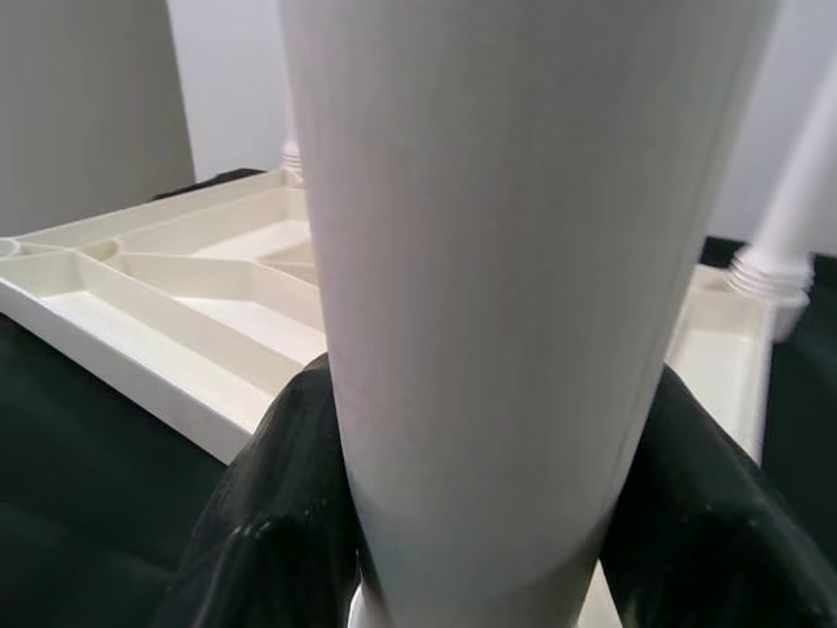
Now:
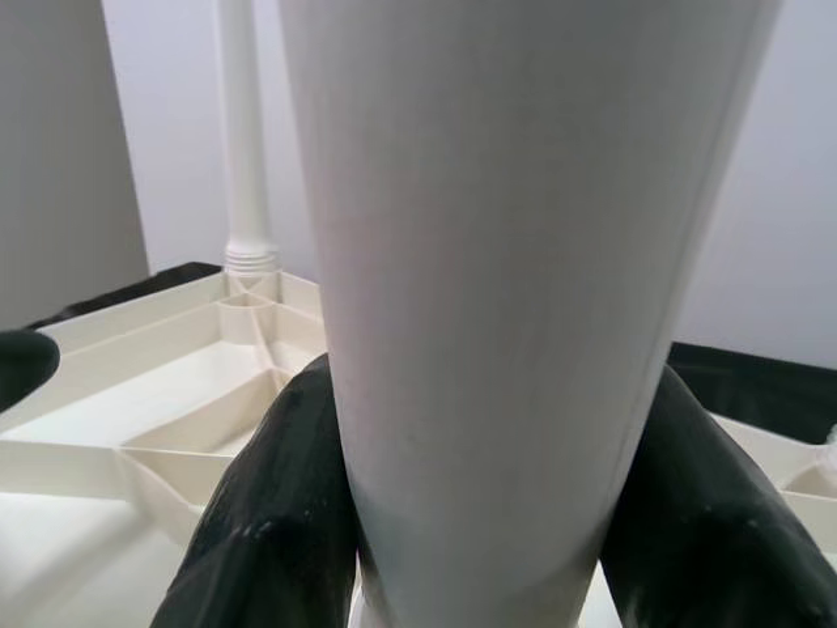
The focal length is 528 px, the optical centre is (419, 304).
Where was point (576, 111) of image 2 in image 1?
out of view
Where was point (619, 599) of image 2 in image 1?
on the gripper
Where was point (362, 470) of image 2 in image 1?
on the gripper
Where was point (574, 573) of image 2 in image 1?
on the gripper
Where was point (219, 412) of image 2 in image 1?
[307, 252]
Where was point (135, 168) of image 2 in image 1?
[182, 88]
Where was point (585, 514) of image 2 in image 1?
on the gripper
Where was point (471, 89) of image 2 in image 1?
out of view
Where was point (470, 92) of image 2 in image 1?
out of view
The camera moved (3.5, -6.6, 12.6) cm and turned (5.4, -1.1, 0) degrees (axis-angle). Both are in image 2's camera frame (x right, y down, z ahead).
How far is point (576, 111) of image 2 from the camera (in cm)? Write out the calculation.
Same point in image 1: out of view, so can't triangulate
Estimated depth ≈ 4.5 cm
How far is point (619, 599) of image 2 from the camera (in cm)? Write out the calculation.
Same point in image 1: it moves with the camera, so can't triangulate
Estimated depth ≈ 6.4 cm
